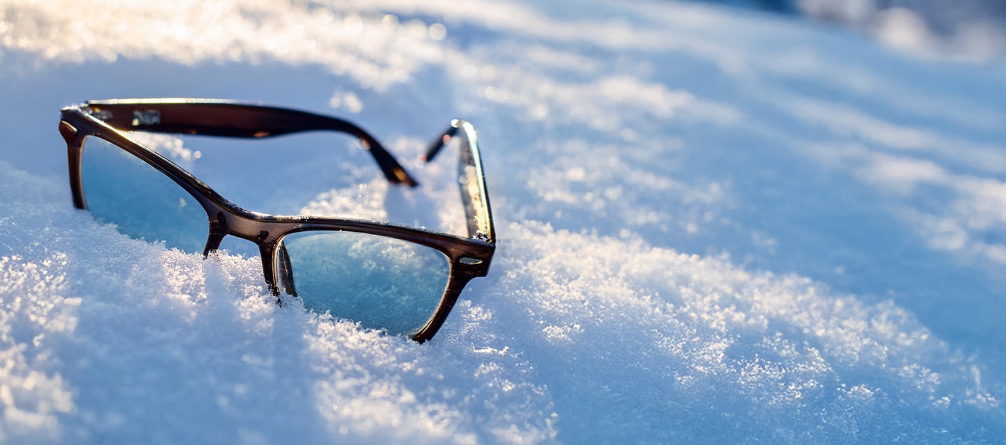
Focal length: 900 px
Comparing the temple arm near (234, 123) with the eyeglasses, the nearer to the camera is the eyeglasses.
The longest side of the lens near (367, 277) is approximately 4.6 centimeters.
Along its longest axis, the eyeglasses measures 12.5 centimeters.
